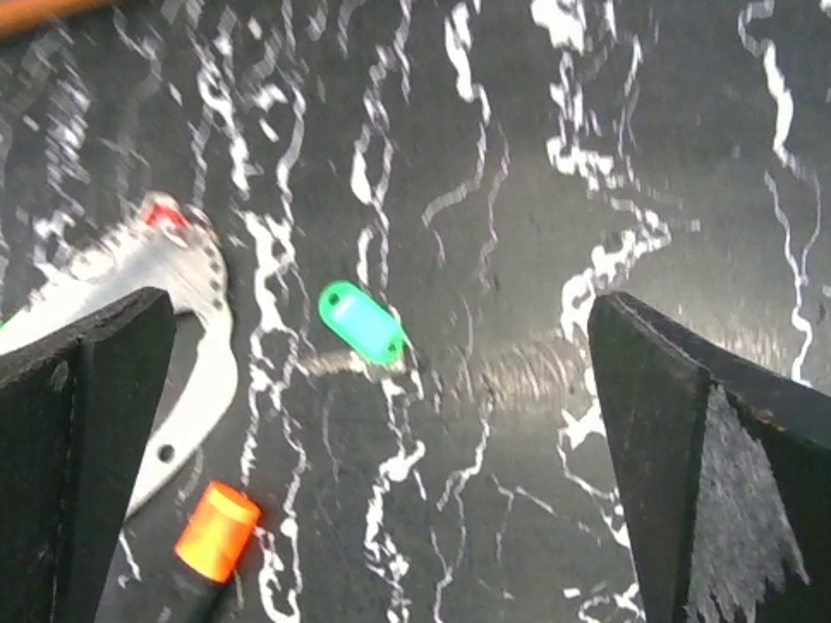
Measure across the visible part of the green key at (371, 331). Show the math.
True size: about 5.1 cm
Edge pixels: (324, 289), (401, 358)
Apparent size = sqrt((401 - 324)^2 + (358 - 289)^2) = 103 px
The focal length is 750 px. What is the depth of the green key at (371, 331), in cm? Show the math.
Depth = focal length * true size / apparent size = 750 * 5.1 / 103 = 37.1 cm
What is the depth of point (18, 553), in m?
0.089
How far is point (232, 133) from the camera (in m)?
0.408
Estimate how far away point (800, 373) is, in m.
0.292
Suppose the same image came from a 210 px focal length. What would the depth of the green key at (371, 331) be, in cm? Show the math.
Depth = focal length * true size / apparent size = 210 * 5.1 / 103 = 10.4 cm
